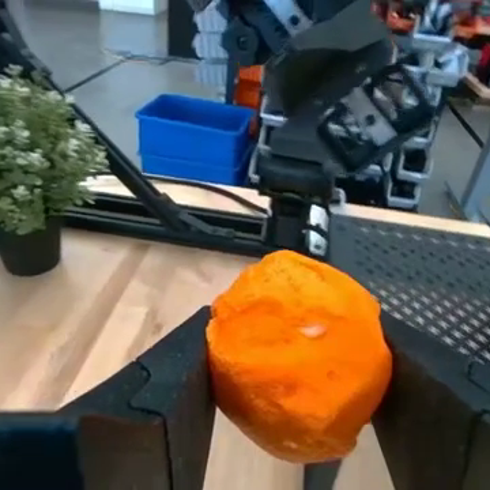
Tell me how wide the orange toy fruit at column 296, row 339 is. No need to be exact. Roughly 0.04 m
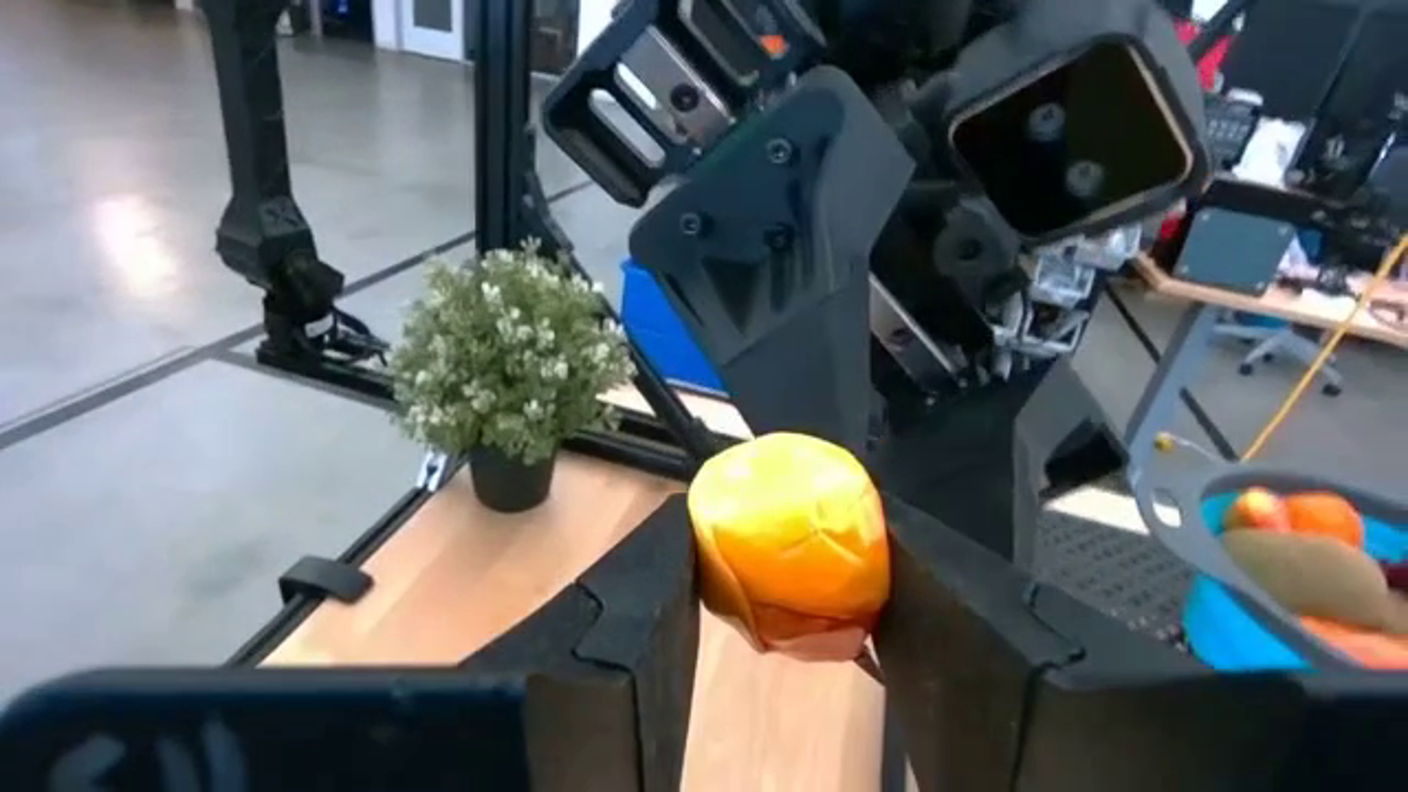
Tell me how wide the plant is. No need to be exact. Roughly 0.17 m
